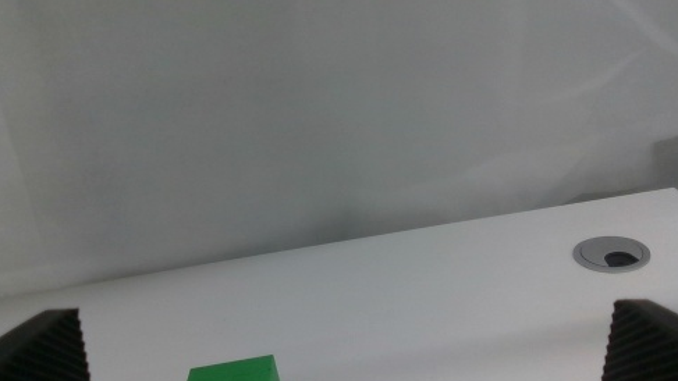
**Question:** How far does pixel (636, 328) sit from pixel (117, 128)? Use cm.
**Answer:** It's about 51.5 cm.

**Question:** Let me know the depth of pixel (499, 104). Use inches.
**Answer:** Approximately 23.5 in.

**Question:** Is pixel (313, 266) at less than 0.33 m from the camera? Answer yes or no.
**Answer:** No

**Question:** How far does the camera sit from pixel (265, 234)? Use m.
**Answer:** I'd say 0.612 m.

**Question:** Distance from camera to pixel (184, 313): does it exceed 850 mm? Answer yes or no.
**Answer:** No

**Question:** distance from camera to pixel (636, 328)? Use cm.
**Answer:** 11.0 cm, roughly.

